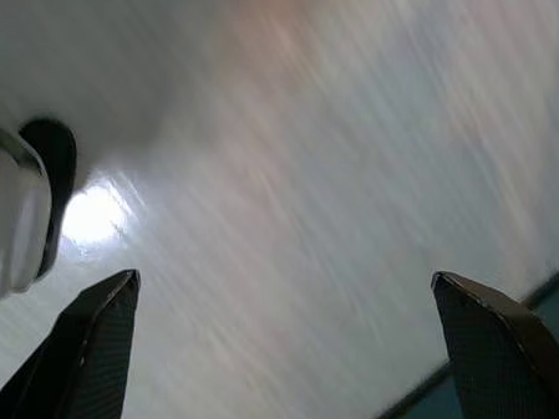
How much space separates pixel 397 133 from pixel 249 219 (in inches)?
8.72

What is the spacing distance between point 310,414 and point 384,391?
113 mm

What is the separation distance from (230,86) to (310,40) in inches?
4.30

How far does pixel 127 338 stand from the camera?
10.0 centimetres

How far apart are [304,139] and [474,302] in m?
0.539

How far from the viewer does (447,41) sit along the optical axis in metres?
0.641

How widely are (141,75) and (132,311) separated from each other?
50.9 cm

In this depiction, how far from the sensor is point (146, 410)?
2.198 ft

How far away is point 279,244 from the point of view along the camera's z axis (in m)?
0.653

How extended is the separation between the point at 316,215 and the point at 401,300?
17.8 centimetres

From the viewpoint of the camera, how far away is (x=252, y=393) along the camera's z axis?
68.7cm

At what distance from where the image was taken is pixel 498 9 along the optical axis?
65.0 centimetres

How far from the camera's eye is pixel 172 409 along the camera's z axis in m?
0.677

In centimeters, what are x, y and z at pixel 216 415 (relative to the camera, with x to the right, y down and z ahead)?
(-8.8, 28.6, 68.5)

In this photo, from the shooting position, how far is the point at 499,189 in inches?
28.39

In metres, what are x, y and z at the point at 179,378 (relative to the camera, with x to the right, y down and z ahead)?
(-0.133, 0.225, 0.658)

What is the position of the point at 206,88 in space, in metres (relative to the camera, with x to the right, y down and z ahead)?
(-0.087, -0.142, 0.591)

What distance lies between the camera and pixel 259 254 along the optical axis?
647mm
